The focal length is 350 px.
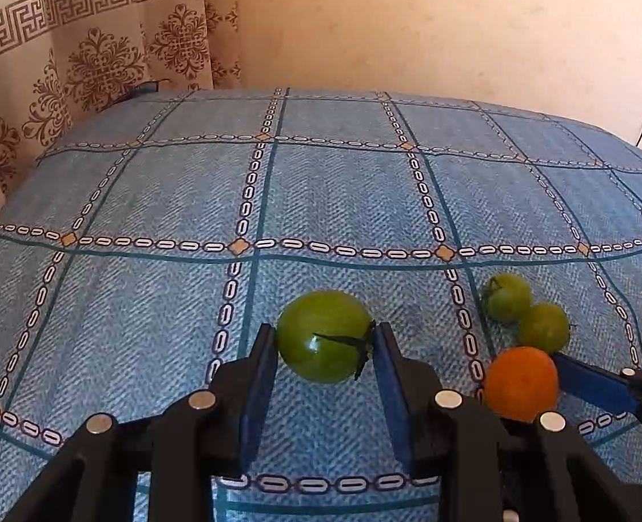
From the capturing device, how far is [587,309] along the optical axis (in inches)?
7.19

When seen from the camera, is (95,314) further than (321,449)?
Yes

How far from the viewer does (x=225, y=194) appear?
0.23 m

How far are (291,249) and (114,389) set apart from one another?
0.12m

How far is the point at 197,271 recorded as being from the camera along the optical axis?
0.19m

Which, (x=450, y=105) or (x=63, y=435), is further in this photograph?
(x=450, y=105)

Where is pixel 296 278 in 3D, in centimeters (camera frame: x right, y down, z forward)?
(-1.3, 1.0, 19.0)

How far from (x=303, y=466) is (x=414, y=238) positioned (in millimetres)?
153

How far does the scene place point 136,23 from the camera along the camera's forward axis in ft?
1.19

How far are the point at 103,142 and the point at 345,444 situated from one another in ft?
1.10

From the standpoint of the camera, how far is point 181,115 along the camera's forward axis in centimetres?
33.1

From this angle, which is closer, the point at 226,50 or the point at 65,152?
the point at 65,152

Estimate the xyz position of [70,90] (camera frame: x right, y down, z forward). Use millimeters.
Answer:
(-361, -238, 363)

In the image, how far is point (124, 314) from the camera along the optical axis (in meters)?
0.17

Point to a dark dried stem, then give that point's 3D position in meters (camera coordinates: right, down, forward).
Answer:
[361, 345], at (0.014, 0.028, 0.115)

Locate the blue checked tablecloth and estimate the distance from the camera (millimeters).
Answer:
(341, 186), 250 millimeters

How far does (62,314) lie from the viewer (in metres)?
0.16

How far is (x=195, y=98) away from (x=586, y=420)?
47.2cm

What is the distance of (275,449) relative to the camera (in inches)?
5.06
